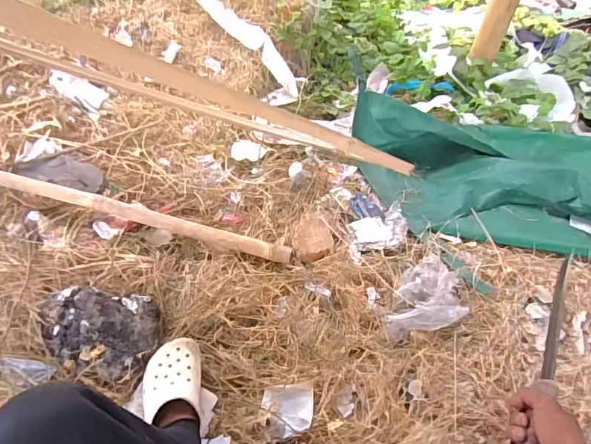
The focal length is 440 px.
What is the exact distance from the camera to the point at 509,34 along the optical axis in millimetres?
1764

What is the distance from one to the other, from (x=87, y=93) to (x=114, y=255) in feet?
2.004

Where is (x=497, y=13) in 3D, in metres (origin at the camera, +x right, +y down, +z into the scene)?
(0.656, -0.669, 1.412)

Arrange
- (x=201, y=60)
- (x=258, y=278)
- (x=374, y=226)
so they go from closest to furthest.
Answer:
(x=258, y=278)
(x=374, y=226)
(x=201, y=60)

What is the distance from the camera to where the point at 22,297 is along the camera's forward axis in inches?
37.74

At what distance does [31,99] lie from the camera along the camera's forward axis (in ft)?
4.409

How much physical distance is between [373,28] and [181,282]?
1.208 meters

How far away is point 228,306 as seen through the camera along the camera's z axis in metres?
0.949

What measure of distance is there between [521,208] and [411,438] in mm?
660

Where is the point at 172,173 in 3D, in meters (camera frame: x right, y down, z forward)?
(-0.336, -0.132, 1.223)

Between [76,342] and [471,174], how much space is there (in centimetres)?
102.4

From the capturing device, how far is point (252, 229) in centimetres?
109.8

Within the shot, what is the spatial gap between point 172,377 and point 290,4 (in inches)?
47.78

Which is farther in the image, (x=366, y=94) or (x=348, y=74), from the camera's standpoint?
(x=348, y=74)

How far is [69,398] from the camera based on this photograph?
1.338 ft

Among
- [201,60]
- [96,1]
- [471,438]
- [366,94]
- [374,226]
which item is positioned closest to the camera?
[471,438]

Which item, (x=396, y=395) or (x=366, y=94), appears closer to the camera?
(x=396, y=395)

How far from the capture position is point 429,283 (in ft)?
3.108

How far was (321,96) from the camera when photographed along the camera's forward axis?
1.455m

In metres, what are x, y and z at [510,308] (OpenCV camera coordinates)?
(0.476, 0.191, 0.935)

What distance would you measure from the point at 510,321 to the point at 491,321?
41 millimetres

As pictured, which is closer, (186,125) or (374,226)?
(374,226)

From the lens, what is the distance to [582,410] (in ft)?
2.629
